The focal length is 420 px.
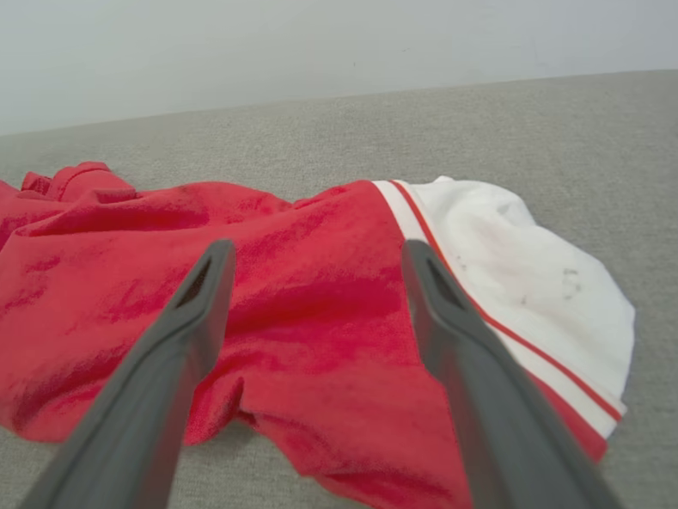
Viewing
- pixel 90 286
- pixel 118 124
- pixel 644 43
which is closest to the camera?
pixel 90 286

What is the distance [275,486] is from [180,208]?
0.523 feet

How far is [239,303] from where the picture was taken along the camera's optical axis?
0.606ft

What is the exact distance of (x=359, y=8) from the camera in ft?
1.708

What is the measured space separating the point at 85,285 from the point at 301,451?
0.442 feet

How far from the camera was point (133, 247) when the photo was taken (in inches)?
8.31

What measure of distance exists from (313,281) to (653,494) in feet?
0.489

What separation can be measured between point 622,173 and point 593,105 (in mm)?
104

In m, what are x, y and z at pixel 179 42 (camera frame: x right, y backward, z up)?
(-0.227, -0.566, 0.303)

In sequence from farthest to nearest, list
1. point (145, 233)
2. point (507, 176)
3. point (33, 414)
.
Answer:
point (507, 176)
point (145, 233)
point (33, 414)

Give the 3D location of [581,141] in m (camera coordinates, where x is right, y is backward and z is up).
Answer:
(0.172, -0.301, 0.080)

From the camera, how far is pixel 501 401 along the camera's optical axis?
71 mm

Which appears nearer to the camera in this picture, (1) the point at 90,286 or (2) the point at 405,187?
(1) the point at 90,286

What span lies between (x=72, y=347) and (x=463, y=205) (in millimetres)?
200

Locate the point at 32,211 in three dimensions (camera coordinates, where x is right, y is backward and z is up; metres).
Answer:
(-0.186, -0.239, 0.026)

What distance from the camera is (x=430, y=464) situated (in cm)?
14.6

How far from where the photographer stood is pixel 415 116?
360mm

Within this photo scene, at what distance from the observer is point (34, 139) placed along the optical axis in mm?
446

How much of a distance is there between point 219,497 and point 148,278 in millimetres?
100

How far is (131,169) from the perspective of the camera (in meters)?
0.346

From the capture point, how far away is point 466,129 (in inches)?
13.02

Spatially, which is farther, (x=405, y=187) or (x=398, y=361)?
(x=405, y=187)

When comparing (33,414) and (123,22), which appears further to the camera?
(123,22)
